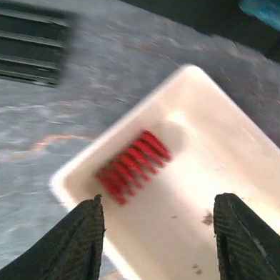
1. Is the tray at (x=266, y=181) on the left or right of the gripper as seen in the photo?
right
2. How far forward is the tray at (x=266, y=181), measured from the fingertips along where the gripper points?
0.09 meters
